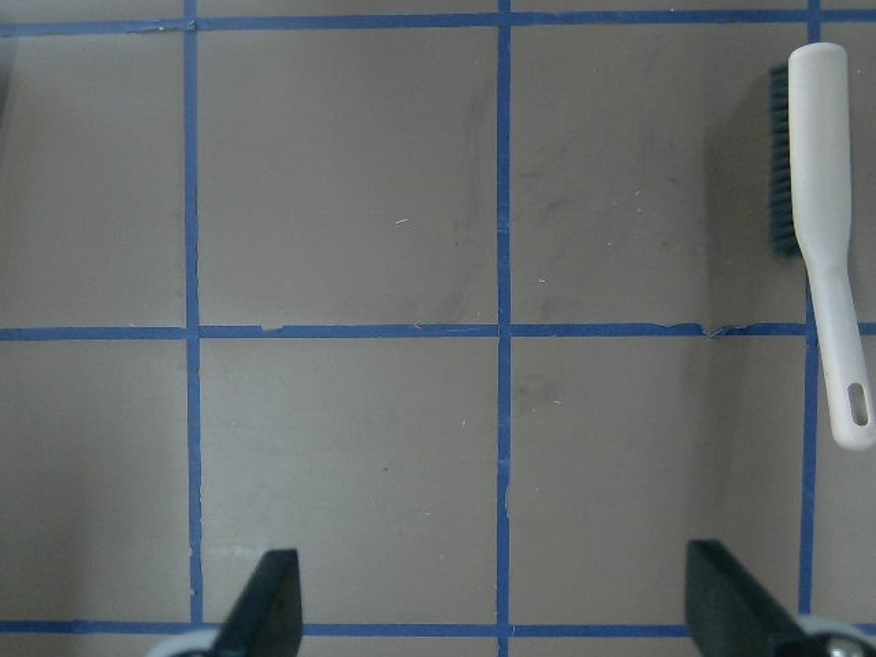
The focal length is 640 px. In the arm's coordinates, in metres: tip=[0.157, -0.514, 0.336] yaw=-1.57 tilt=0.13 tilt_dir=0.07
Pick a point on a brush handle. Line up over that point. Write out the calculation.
Brush handle: pixel (816, 67)
Spot straight below the gripper: (465, 415)
Offset right in the picture ≈ 0.243 m
Offset up in the picture ≈ 0.238 m
Picture right, in the arm's axes = (cos(yaw), sin(yaw)) = (cos(-1.57), sin(-1.57)) = (0.001, -1.000)
Picture up, in the arm's axes = (-sin(yaw), cos(yaw)) = (1.000, 0.001)
Move = offset right × picture right + offset up × picture up = 0.243 × (0.001, -1.000) + 0.238 × (1.000, 0.001) = (0.238, -0.243) m
Target = tip + move = (0.157, -0.514) + (0.238, -0.243) = (0.395, -0.757) m
Distance to move = √(0.238² + (-0.243)²) = 0.340 m
Already lined up (within 0.02 m)? 0.340 ≥ 0.02, so no
